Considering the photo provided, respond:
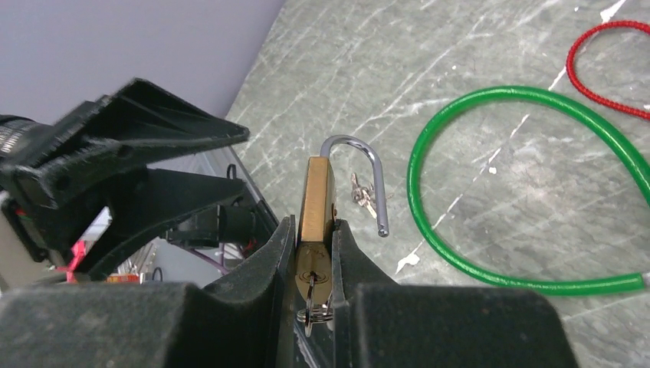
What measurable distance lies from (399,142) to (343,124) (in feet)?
0.332

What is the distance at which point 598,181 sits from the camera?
0.890 feet

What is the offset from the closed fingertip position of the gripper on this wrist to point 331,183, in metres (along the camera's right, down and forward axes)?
(0.006, -0.018, 0.001)

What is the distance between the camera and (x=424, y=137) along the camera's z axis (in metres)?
0.375

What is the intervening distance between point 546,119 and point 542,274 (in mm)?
140

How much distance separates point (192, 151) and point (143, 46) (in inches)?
19.78

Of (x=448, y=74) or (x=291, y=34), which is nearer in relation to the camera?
(x=448, y=74)

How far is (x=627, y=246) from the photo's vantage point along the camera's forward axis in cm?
25.3

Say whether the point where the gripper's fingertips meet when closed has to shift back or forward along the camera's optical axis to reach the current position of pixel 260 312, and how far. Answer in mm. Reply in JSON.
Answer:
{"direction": "back", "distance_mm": 91}

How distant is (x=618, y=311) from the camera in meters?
0.251

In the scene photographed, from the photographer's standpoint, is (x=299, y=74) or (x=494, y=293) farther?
(x=299, y=74)

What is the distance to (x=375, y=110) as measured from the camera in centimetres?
44.1

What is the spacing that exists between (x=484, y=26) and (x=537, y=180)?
0.178m

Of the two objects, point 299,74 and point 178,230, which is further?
point 299,74

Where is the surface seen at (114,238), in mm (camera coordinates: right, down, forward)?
(-141, 37, 215)

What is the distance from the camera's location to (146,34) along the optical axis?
1.902 ft

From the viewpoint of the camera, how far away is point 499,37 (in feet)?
1.132

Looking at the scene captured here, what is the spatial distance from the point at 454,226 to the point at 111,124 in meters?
0.309

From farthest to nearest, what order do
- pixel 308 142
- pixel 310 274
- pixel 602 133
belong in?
pixel 308 142, pixel 602 133, pixel 310 274

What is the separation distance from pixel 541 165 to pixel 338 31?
1.167ft

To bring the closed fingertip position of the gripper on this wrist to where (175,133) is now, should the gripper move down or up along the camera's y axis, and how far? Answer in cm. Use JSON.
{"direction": "up", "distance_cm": 4.9}

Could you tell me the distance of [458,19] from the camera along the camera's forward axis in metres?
0.380

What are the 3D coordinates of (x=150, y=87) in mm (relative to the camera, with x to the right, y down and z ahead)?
(-121, -64, 221)

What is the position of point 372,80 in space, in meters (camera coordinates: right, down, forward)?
(0.057, -0.139, 0.452)

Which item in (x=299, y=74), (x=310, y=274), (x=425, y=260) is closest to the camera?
(x=310, y=274)

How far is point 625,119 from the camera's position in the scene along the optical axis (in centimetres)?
26.6

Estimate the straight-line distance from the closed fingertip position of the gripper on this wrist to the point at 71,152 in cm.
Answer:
13.3
